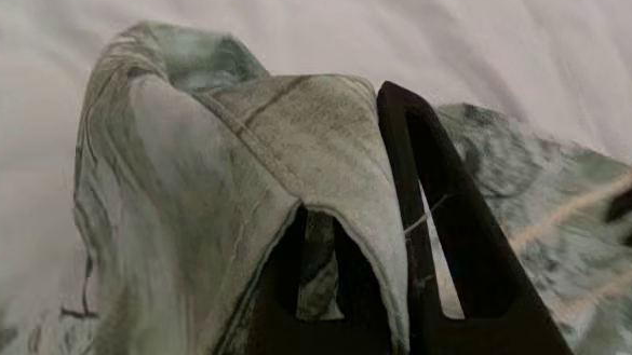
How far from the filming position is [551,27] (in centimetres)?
52.6

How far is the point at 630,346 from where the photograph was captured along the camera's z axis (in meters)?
0.430

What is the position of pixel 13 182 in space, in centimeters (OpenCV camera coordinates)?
(-14.6, 0.2, 33.7)

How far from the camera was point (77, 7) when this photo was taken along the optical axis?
377 millimetres

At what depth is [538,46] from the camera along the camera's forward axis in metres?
0.516

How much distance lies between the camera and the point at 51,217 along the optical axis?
0.341 m

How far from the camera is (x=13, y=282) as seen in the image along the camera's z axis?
32.5 centimetres

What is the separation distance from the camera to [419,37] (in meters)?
0.476

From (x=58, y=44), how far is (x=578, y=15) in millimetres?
386

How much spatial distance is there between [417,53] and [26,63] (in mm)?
247

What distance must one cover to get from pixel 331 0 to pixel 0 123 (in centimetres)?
22.1

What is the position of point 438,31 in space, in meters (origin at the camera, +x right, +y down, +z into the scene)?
(0.084, -0.101, 0.483)

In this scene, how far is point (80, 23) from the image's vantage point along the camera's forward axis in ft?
1.222

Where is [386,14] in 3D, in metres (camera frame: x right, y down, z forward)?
(0.047, -0.111, 0.471)

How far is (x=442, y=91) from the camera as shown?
465 millimetres
